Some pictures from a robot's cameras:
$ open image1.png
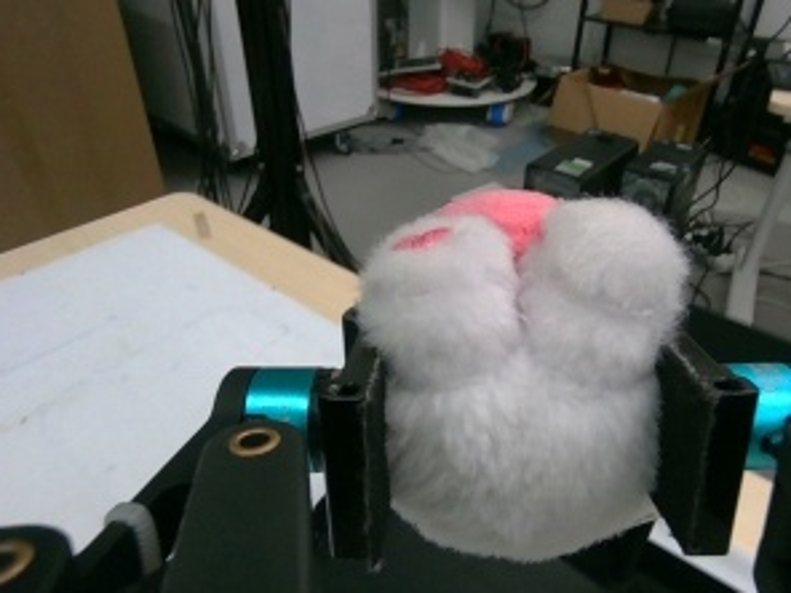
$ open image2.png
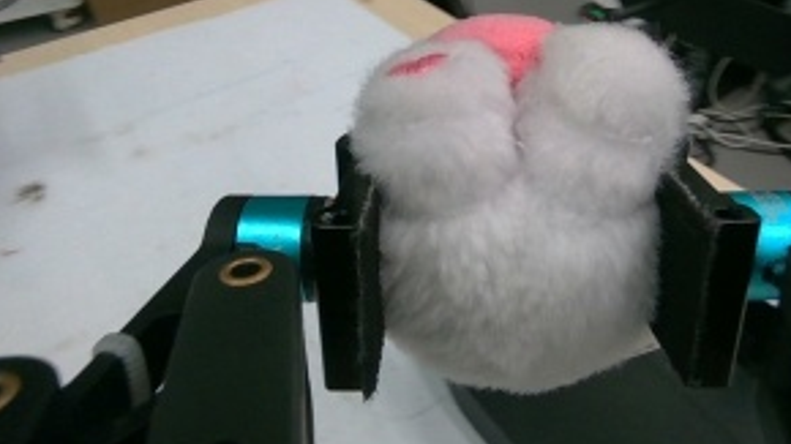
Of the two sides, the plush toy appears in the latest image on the right.
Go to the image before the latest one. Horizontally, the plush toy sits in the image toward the right.
